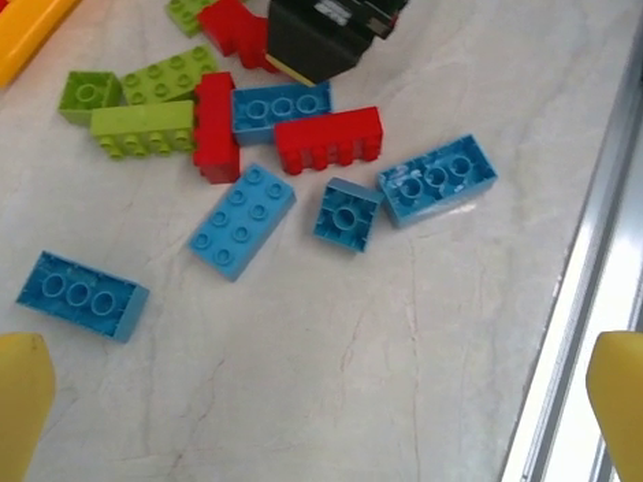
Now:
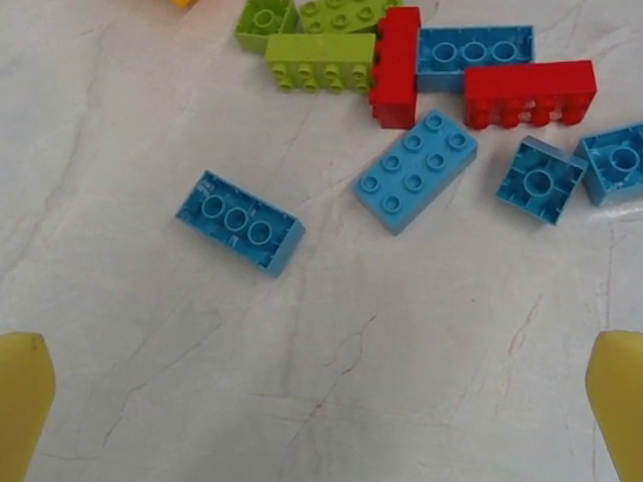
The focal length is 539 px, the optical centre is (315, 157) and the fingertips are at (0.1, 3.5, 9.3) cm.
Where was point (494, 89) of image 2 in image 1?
[301, 140]
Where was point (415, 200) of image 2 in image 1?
[244, 249]
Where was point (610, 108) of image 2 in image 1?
[401, 141]
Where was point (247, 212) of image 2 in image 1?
[88, 286]
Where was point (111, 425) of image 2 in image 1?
out of view
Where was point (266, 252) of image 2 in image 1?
[111, 321]
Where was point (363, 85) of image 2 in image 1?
[188, 147]
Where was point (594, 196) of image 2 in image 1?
[394, 220]
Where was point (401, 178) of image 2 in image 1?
[229, 231]
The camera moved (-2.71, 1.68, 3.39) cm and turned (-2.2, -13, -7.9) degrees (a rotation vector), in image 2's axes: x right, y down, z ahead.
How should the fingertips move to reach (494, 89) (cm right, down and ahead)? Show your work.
Match in image 1: (301, 140)
Lens distortion: small
Without the rotation = (301, 140) rotated by (2.2, 13, 7.9) degrees = (429, 125)
Shift in x = 429 - 494 = -65 px
Pixels from centre = 429 - 315 = 114 px
Depth = (focal length * move right - pixels from centre * move ahead) / shift = (539 * (-2.71) - 114 * 3.39) / (-65) = (-1460.69 - 386.46) / (-65) = -1847.15 / (-65) = 28.4 cm
Right of the camera = (x - centre x) * depth / focal length = (494 - 315) * 28.4 / 539 = 9.4 cm
Down from the camera = (y - centre y) * depth / focal length = (89 - 157) * 28.4 / 539 = -3.6 cm
From the fingertips = (right, down, depth) - fingertips = (9.4, -3.6, 28.4) - (0.1, 3.5, 9.3) = (9.3, -7.1, 19.1) cm
Between the fingers? no
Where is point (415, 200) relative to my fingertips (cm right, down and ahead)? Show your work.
Match in image 1: (244, 249)
Lens distortion: small
Without the rotation = (244, 249) rotated by (2.2, 13, 7.9) degrees = (356, 225)
Shift in x = 356 - 415 = -59 px
Pixels from centre = 356 - 315 = 41 px
Depth = (focal length * move right - pixels from centre * move ahead) / shift = (539 * (-2.71) - 41 * 3.39) / (-59) = (-1460.69 - 138.99) / (-59) = -1599.68 / (-59) = 27.1 cm
Right of the camera = (x - centre x) * depth / focal length = (415 - 315) * 27.1 / 539 = 5.0 cm
Down from the camera = (y - centre y) * depth / focal length = (200 - 157) * 27.1 / 539 = 2.2 cm
From the fingertips = (right, down, depth) - fingertips = (5.0, 2.2, 27.1) - (0.1, 3.5, 9.3) = (4.9, -1.3, 17.8) cm
Between the fingers? no
